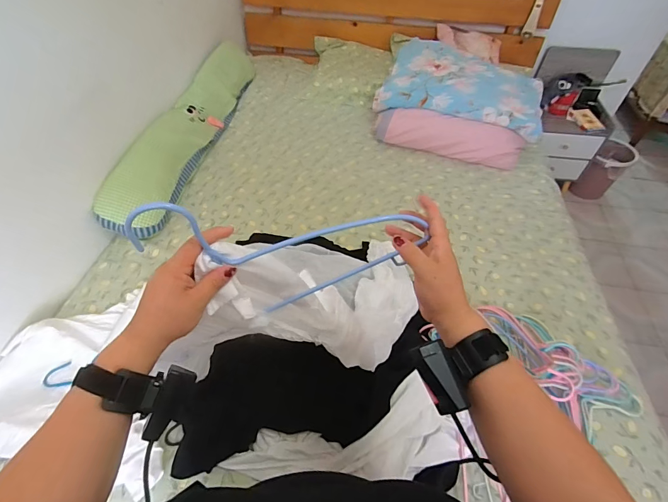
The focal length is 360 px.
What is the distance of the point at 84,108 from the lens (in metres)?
1.039

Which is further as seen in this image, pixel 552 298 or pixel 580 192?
pixel 580 192

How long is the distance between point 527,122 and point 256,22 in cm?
143.2

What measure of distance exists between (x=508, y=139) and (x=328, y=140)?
0.697m

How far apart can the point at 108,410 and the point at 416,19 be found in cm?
203.0

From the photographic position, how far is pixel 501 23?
1697 mm

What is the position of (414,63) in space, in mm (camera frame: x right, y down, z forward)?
(330, -769, 1478)

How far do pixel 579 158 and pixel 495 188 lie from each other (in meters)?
0.907

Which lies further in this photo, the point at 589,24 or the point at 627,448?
the point at 589,24

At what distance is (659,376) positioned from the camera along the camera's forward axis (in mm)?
1481

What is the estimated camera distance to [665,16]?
156.4cm

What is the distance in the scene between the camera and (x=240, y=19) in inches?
73.78

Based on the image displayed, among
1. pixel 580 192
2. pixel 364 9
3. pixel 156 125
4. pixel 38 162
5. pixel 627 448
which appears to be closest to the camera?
pixel 627 448

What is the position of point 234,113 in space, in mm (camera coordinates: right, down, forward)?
(-437, -603, 1585)

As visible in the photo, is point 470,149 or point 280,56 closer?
point 470,149

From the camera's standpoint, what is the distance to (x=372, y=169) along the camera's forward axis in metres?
1.402

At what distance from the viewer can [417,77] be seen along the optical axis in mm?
1431

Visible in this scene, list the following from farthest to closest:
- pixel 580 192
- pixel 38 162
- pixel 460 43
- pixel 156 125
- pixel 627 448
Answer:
pixel 580 192 → pixel 460 43 → pixel 156 125 → pixel 38 162 → pixel 627 448

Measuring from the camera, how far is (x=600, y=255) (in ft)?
6.102

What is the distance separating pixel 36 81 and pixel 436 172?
1239 millimetres

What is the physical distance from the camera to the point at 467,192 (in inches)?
52.94

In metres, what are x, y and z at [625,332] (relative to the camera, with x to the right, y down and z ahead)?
(1.321, 0.367, 1.632)

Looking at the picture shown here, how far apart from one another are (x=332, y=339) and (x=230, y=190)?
84.3 centimetres
